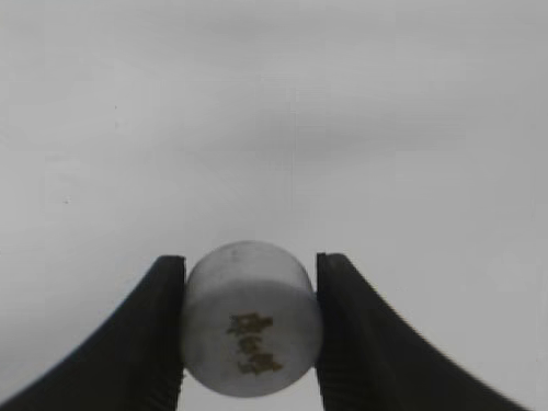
Question: closest to cam between the plain white desk at (x=235, y=105) and the point at (x=269, y=385)?
Answer: point at (x=269, y=385)

Question: What's the 3D distance the point at (x=499, y=68) to the plain white desk at (x=235, y=105) (centimetres)? No need to be exact. Leave out the unit.
Answer: 19

Question: How far away does the point at (x=88, y=316) sit from the point where this was shot (centimetres)? No need to be exact. Leave out the unit.
Answer: 34

Question: Depth estimate for the point at (x=499, y=68), please. [centimetres] No need to be exact. Leave out the unit.
Answer: 38

